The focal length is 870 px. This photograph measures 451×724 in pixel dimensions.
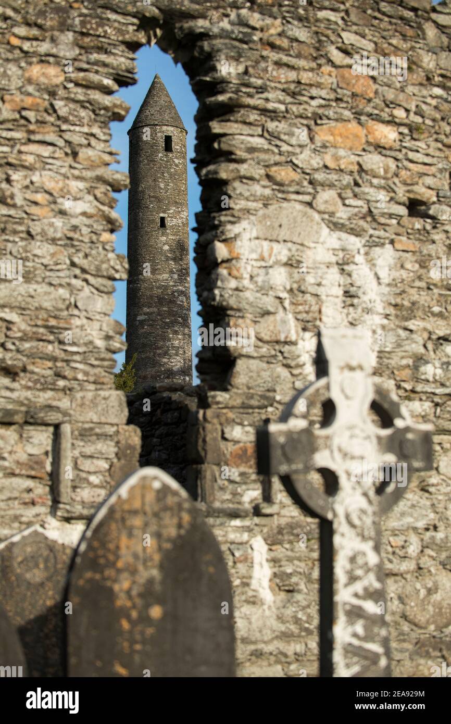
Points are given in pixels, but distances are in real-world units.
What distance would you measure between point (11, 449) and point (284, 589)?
2020 millimetres

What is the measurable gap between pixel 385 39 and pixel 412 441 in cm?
414

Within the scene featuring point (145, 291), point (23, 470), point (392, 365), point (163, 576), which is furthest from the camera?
point (145, 291)

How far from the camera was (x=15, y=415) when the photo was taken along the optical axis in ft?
17.5

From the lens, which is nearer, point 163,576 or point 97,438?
point 163,576

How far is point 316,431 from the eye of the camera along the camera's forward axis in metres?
3.56

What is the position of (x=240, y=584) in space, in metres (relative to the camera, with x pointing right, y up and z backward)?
(0.10, -1.45, -5.67)

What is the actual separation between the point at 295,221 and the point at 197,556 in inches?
137

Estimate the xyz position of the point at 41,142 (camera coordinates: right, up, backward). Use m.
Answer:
(-1.20, 1.43, -5.65)

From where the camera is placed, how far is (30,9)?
5.70 m

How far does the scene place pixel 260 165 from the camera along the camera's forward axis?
6.14m

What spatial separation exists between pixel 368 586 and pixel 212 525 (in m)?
2.28

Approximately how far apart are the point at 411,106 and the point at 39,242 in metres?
3.14

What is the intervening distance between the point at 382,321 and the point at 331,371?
299cm

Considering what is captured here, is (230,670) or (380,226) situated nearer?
(230,670)

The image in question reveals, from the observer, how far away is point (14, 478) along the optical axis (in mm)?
5348

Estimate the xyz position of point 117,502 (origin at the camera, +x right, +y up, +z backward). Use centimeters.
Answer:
(-39, -51, -315)

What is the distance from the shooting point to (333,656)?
341 cm

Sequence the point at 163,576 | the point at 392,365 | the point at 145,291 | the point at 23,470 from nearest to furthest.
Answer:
1. the point at 163,576
2. the point at 23,470
3. the point at 392,365
4. the point at 145,291

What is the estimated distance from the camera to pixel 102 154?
579 centimetres

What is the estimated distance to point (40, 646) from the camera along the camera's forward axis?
3848 mm

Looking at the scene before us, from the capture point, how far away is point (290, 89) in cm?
629

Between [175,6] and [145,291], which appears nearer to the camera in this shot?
[175,6]
